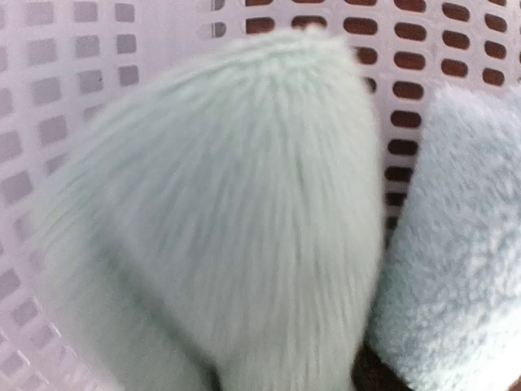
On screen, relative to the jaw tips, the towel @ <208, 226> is higher.
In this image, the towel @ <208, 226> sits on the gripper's left.
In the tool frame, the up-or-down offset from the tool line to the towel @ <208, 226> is 6 cm up.
